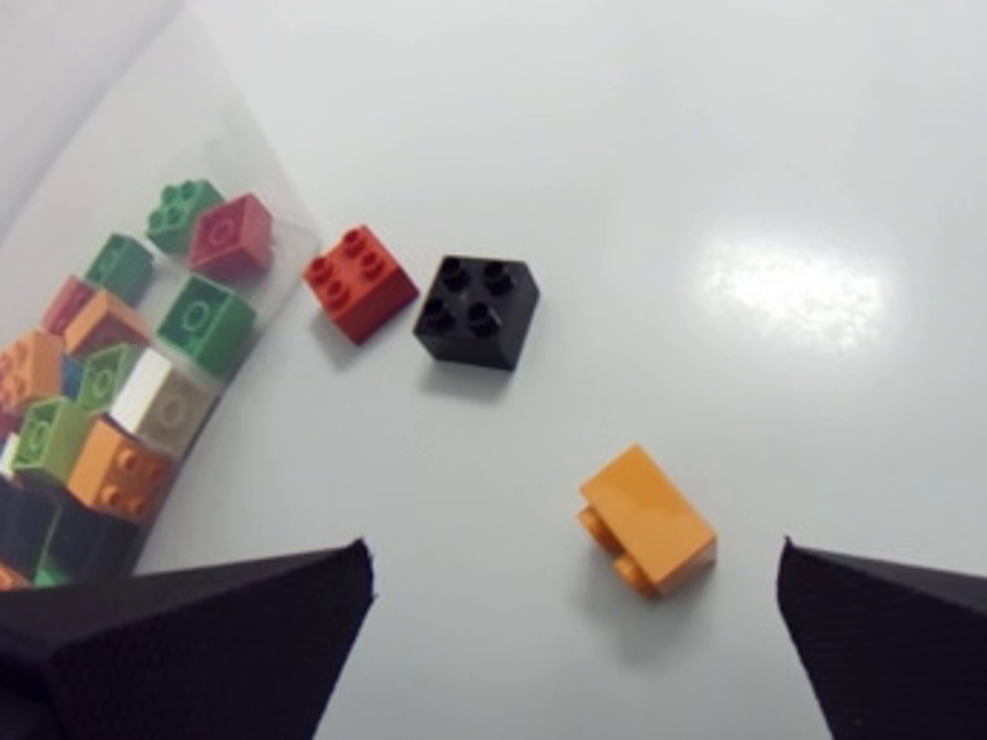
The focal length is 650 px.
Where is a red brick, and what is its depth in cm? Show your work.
Location: (357, 276)
Edges: (322, 314), (391, 257)
Span in the image = √((391 - 322)² + (314 - 257)²) = 89 px
Physical span ≈ 3.2 cm
Distance from the camera = focal length · physical span / span in the image = 650 · 3.2 / 89 = 23.4 cm
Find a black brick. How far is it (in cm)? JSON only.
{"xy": [477, 308], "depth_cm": 20.5}
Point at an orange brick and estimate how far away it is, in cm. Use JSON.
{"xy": [647, 520], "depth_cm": 15.4}
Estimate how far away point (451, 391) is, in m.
0.22
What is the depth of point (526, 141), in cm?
26.1
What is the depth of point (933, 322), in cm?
19.0
